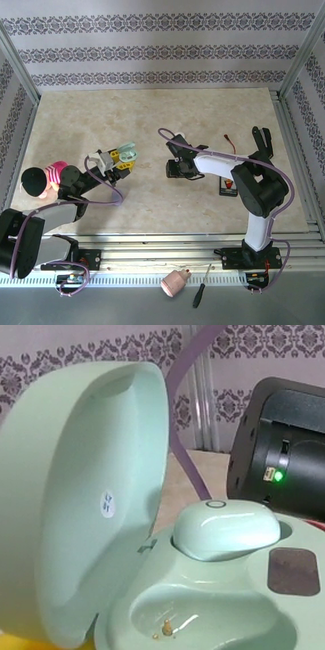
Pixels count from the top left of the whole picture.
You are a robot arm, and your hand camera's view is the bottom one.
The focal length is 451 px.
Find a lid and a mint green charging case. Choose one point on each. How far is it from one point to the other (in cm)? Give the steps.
Lid: pixel (75, 497), depth: about 7.1 cm
Mint green charging case: pixel (247, 633), depth: about 6.6 cm
Gap across the image: about 3.3 cm
Depth gap = 7.1 - 6.6 = 0.5 cm
Distance = sqrt(gap across the image^2 + depth gap^2) = sqrt(3.3^2 + 0.5^2) = 3.3 cm
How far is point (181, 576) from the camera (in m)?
0.074
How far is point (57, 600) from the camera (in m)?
0.058
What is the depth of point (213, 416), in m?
0.959
